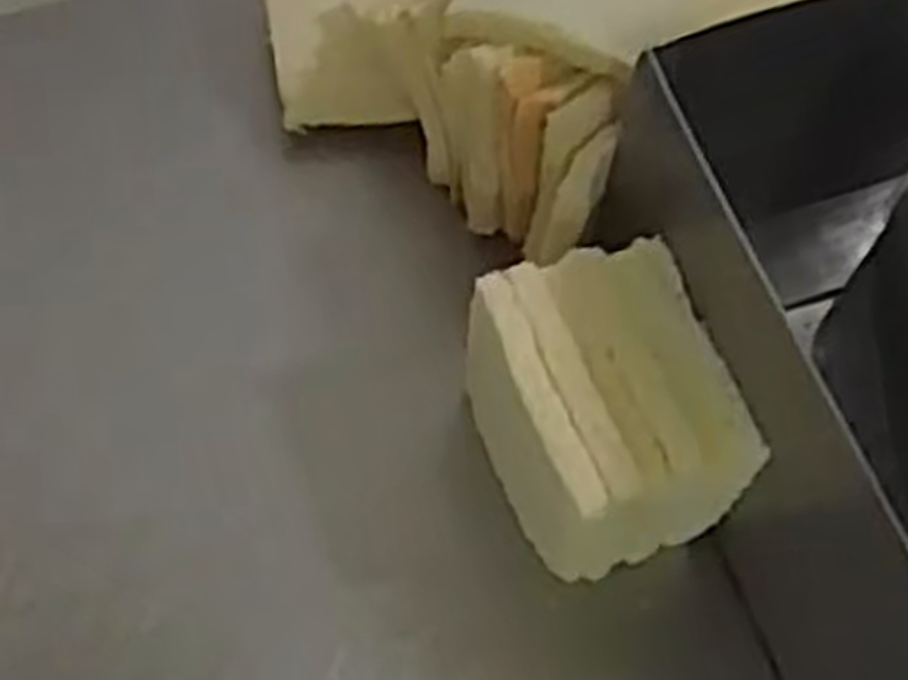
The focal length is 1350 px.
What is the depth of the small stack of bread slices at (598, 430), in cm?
51.3
